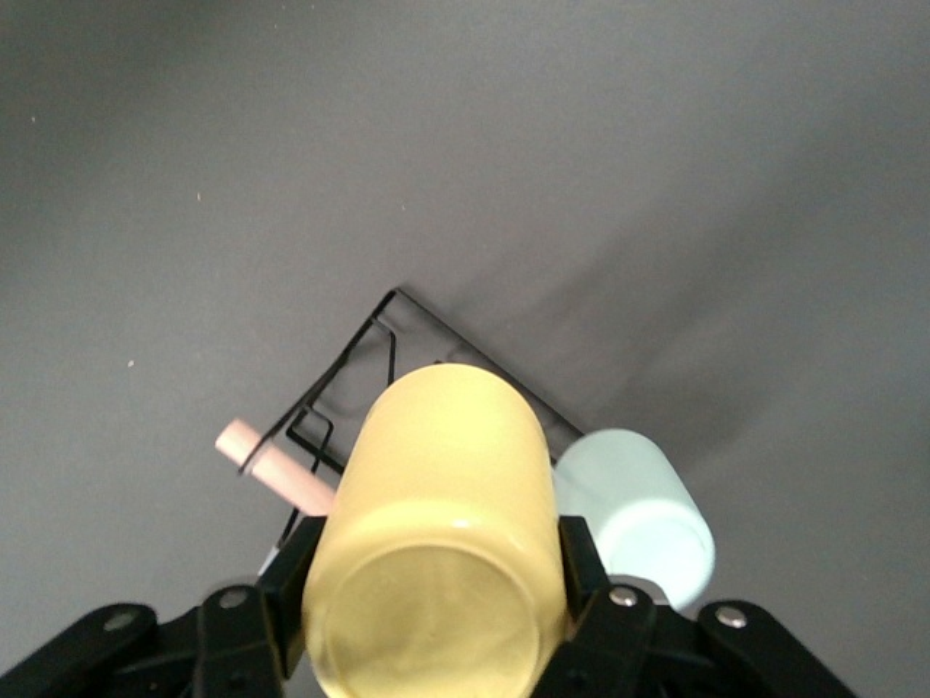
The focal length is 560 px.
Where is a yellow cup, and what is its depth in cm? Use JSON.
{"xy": [433, 595], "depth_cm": 12.0}
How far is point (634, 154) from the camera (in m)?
0.373
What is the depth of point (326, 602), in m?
0.120
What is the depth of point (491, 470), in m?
0.139
